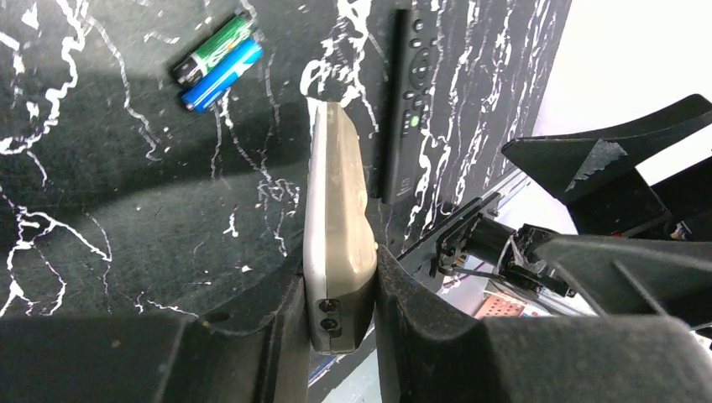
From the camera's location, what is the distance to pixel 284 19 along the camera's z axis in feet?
0.604

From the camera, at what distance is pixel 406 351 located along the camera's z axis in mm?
60

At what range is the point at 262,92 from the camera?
19.1cm

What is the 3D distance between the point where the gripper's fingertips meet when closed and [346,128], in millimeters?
56

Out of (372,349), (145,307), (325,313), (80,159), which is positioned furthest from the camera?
(372,349)

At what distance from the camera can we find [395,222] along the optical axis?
0.365 metres

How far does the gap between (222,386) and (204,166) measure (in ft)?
0.496

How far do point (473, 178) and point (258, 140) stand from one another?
36.6 centimetres

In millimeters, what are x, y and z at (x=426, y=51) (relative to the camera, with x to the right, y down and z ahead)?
(57, -113, 266)

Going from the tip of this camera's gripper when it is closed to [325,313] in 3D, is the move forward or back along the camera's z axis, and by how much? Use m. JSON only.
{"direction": "back", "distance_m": 0.043}

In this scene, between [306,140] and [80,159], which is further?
[306,140]

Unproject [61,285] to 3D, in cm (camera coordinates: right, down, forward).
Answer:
(-12.1, 3.4, 15.1)

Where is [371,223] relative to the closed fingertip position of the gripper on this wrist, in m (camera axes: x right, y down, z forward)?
(0.022, -0.001, 0.180)

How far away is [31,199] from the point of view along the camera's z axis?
0.433 ft

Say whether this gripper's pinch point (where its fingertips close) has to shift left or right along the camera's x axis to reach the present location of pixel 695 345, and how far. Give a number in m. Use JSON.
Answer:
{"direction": "right", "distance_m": 0.034}

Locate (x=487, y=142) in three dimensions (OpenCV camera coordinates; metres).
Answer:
(0.185, -0.084, 0.485)

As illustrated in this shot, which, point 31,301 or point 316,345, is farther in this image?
point 31,301

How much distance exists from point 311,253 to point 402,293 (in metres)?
0.028

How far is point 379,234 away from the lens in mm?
348

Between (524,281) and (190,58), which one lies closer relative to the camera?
(190,58)

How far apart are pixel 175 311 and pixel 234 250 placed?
0.046 meters

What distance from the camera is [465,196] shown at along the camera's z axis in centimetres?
49.9

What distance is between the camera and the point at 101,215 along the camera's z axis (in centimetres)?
15.3

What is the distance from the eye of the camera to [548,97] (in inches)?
26.13

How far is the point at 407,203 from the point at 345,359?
18.2cm

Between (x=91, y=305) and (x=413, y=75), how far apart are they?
239 mm

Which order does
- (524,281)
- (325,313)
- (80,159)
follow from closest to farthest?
(325,313) → (80,159) → (524,281)
